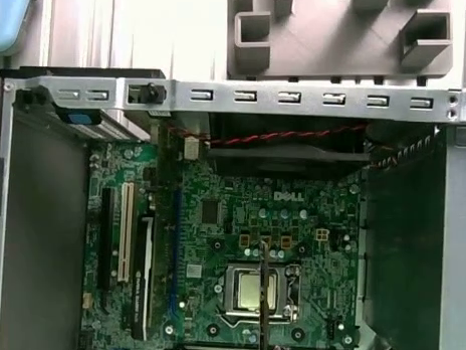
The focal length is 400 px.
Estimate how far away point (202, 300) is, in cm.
35.5
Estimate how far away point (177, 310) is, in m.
0.354
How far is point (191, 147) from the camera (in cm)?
33.4
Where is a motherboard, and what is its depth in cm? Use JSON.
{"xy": [177, 230], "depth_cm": 34.4}
